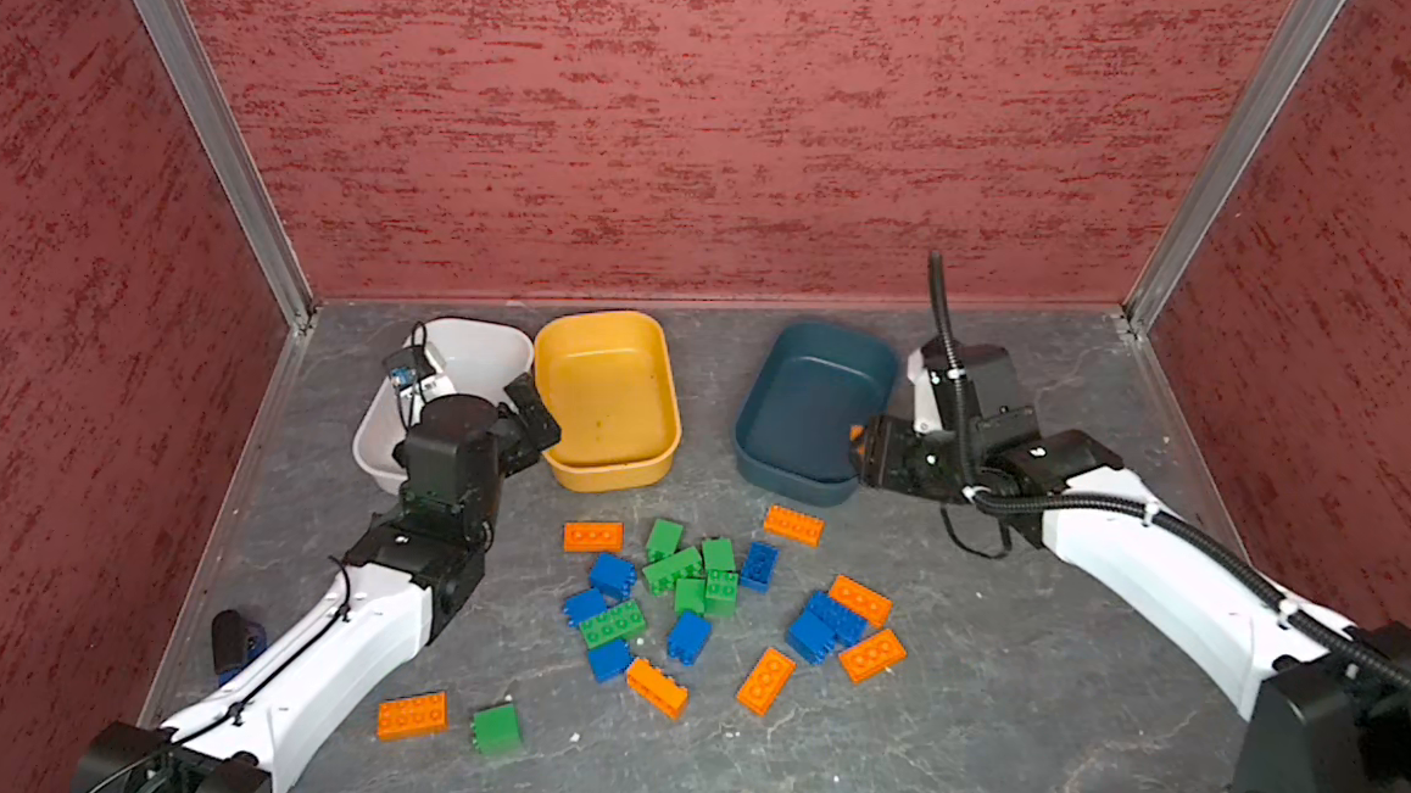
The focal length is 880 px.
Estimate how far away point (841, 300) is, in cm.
127.0
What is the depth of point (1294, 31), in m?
0.938
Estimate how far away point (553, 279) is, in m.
1.249
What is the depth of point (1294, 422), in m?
0.978
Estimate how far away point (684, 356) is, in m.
1.190
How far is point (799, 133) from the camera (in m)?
1.052
